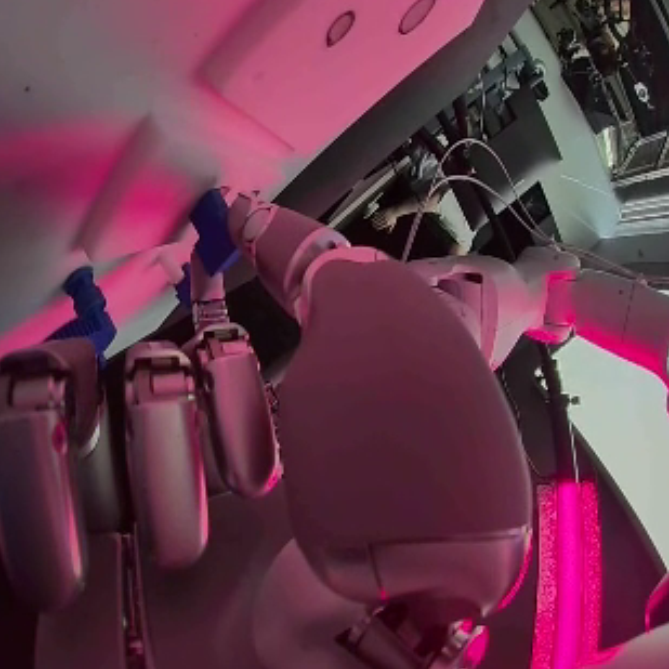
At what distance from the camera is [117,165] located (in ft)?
0.208

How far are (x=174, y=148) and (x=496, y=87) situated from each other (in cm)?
151.6

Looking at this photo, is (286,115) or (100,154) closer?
(100,154)

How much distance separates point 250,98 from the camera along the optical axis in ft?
0.255

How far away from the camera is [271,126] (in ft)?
0.339

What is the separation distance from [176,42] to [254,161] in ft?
0.254

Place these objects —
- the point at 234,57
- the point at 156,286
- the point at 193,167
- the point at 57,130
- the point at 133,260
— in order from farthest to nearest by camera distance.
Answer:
the point at 156,286, the point at 133,260, the point at 193,167, the point at 234,57, the point at 57,130

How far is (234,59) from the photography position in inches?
2.43

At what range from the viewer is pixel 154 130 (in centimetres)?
6.3

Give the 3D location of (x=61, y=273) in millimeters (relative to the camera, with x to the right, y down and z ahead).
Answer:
(-101, -17, 77)

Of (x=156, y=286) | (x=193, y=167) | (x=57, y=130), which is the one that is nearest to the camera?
(x=57, y=130)

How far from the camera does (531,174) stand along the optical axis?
1.083 m

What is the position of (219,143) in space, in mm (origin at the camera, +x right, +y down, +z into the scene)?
(-41, -57, 92)

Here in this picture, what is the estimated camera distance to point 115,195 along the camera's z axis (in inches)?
2.69

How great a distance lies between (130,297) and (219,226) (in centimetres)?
9.6

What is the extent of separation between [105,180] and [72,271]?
0.140 ft

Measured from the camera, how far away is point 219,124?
0.085 meters

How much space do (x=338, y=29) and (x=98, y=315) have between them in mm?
127

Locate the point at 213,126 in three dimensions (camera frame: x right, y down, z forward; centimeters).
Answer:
(-3.9, -5.6, 8.2)

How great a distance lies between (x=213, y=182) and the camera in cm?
10.8

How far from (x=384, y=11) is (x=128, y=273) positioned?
6.06 inches

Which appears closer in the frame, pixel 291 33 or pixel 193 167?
pixel 291 33
